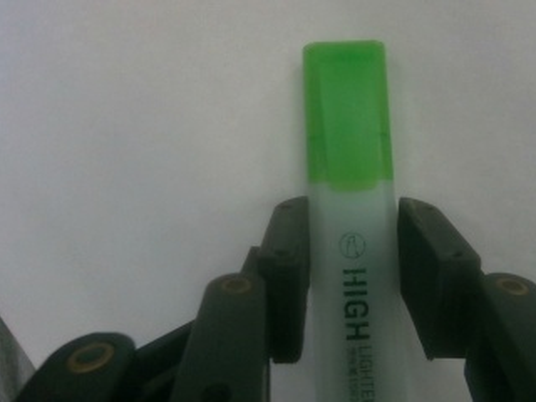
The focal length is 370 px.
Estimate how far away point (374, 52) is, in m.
0.10
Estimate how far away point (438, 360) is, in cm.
11.0
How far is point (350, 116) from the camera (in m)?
0.10
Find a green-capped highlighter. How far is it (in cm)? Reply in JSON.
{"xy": [352, 198], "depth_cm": 8.1}
